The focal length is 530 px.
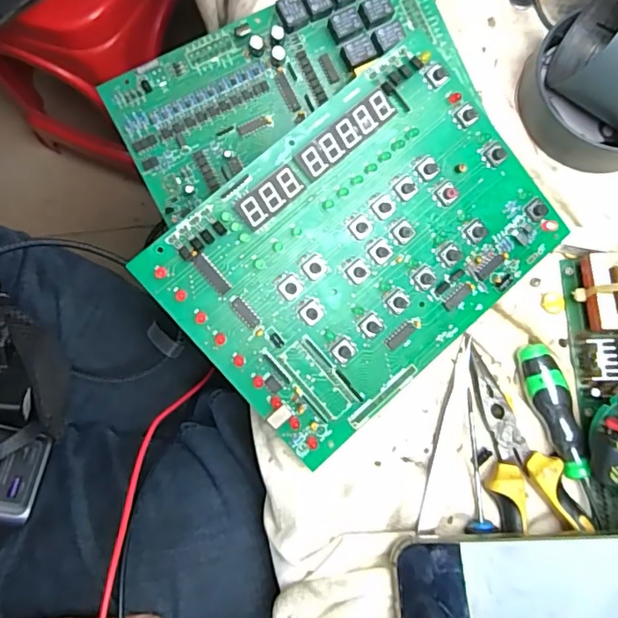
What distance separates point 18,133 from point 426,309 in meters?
1.05

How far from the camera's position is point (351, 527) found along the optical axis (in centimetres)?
32.7

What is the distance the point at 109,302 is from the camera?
18.92 inches

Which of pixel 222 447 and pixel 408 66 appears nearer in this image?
pixel 408 66

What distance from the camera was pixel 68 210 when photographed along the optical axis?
1048mm

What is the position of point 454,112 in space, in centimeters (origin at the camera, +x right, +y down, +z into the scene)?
(8.8, -11.9, 30.3)

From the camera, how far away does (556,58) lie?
33.7 centimetres

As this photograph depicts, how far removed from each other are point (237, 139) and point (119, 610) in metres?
0.31

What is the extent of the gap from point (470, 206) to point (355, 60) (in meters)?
0.12

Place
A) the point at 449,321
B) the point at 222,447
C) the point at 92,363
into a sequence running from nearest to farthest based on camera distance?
the point at 449,321, the point at 222,447, the point at 92,363

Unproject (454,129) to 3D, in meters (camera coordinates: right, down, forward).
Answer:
(0.088, -0.109, 0.306)

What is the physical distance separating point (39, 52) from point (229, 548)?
2.095 feet

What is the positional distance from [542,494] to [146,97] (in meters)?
0.35

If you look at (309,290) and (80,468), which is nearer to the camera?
(309,290)

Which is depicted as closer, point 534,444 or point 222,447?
point 534,444

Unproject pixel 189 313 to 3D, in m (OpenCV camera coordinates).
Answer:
(-0.066, 0.001, 0.302)

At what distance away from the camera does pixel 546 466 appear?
317 millimetres

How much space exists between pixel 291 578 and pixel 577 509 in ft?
0.56

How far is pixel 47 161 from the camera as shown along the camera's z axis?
1.05 meters

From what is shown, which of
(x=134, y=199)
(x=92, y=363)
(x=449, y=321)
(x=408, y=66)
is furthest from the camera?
(x=134, y=199)

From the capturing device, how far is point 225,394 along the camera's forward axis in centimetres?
42.7

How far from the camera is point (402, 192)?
0.999 feet

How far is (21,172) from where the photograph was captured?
3.445 ft
